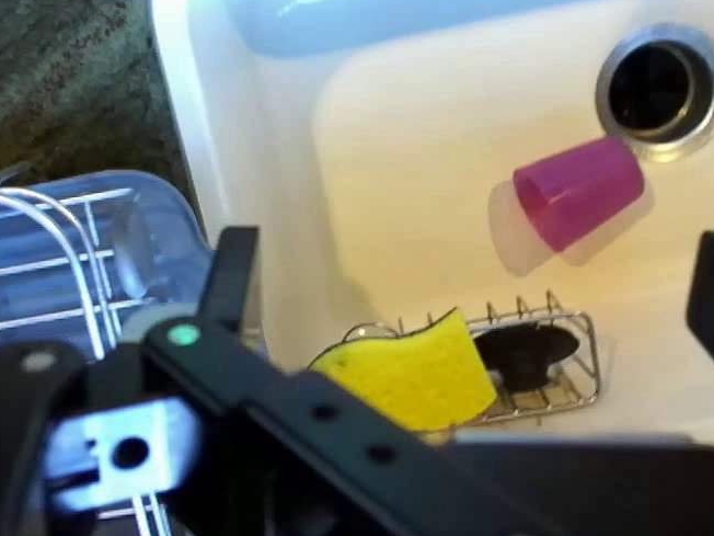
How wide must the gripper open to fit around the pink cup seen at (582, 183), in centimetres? 6.7
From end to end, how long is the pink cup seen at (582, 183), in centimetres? 9.4
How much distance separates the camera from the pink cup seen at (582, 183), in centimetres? 62.8
